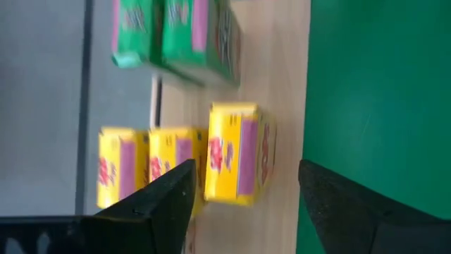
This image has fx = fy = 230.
How far into the scene is the yellow cereal box at column 243, row 130, counting from the camera?
Roughly 6.5 inches from the viewpoint.
